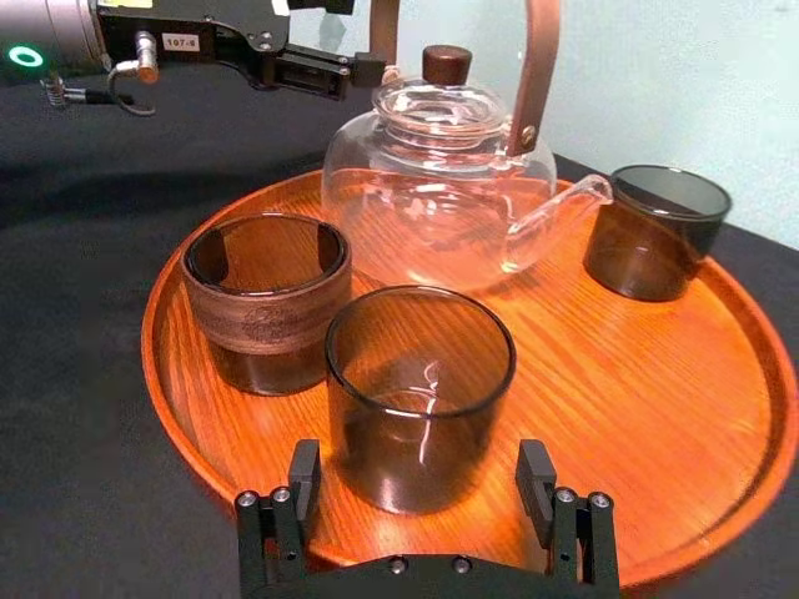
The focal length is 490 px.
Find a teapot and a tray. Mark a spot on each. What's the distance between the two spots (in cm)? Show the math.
Teapot: at (440, 181), depth ≈ 25.0 cm
Tray: at (658, 404), depth ≈ 23.1 cm
Gap across the image ≈ 15.0 cm
Depth gap = 25.0 - 23.1 = 1.9 cm
Total distance = sqrt(gap across the image^2 + depth gap^2) = sqrt(15.0^2 + 1.9^2) = 15.1 cm
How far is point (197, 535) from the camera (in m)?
0.18
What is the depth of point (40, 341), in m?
0.25
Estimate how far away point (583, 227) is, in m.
0.36
